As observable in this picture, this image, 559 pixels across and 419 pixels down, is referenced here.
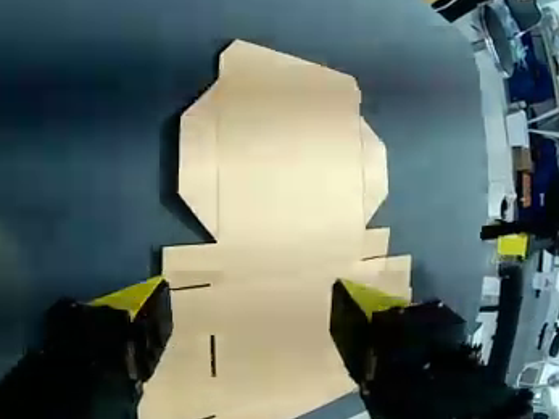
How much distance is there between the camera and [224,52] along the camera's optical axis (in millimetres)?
275

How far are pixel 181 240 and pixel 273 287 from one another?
10.2 cm

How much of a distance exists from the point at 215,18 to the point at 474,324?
811mm

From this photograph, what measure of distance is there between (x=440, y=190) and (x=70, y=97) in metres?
0.527

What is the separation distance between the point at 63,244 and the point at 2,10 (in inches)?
7.36

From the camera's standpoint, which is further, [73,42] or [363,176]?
[363,176]

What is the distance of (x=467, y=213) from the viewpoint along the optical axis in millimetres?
602

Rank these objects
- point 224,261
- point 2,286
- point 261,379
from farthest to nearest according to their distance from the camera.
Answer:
1. point 261,379
2. point 224,261
3. point 2,286

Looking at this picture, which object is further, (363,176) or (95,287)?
(363,176)

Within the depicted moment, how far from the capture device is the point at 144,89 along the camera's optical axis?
0.237 metres

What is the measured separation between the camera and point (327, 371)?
370 mm

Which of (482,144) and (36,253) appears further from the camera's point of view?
(482,144)

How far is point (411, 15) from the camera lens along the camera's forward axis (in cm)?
48.4

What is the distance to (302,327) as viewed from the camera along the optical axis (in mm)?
342

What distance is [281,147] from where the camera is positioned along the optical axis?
1.037 feet

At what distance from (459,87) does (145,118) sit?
612 millimetres

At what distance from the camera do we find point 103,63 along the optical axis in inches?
8.47

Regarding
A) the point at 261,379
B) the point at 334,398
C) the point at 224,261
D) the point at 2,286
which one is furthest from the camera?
the point at 334,398

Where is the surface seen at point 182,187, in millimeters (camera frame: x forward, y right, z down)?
(259, -75, -16)

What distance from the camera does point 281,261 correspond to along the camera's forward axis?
0.322m

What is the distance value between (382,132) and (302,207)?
16.7 centimetres

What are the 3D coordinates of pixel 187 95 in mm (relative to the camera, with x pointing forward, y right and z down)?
(260, -75, -92)

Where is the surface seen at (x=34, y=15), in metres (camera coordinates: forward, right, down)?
(0.175, -0.185, -0.140)
